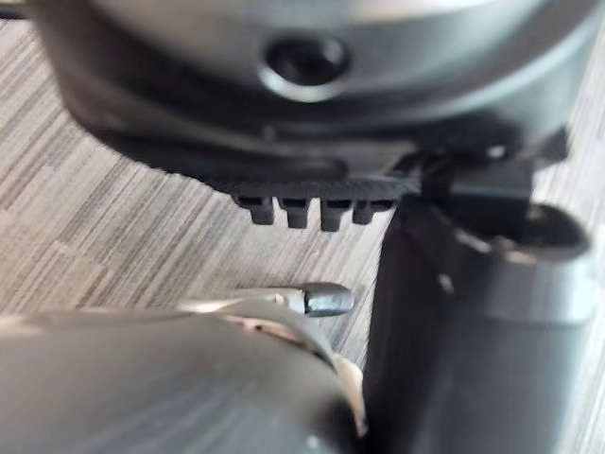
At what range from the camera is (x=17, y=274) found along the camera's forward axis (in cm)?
51.8

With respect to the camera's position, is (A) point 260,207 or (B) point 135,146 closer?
(B) point 135,146

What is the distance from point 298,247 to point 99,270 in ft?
1.264

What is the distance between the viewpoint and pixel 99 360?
2.42 inches

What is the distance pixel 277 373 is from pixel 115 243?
603 mm

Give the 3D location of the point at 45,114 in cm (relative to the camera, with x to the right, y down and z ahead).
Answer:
(-52.6, -24.8, 53.9)

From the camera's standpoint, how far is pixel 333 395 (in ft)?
0.259

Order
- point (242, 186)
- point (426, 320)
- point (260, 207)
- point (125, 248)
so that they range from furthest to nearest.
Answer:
point (125, 248)
point (260, 207)
point (242, 186)
point (426, 320)

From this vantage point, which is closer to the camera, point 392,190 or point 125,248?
point 392,190

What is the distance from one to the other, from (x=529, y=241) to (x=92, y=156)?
70.9cm

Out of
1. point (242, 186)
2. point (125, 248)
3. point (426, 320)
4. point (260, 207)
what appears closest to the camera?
point (426, 320)

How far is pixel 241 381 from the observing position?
0.069 m

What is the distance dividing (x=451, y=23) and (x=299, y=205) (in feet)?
0.279

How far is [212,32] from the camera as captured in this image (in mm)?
40

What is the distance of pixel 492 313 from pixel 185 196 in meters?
0.611

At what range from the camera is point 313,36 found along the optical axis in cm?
4.0

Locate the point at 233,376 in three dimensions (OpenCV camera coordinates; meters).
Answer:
(-0.020, 0.033, 0.069)

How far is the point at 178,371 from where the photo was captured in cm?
6.4

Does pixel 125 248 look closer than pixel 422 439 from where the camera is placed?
No

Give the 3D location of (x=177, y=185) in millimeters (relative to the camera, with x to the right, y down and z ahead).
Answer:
(-279, -113, 568)

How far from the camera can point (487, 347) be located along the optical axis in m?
0.040

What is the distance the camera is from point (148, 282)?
553mm

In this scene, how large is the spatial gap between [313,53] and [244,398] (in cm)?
6.9
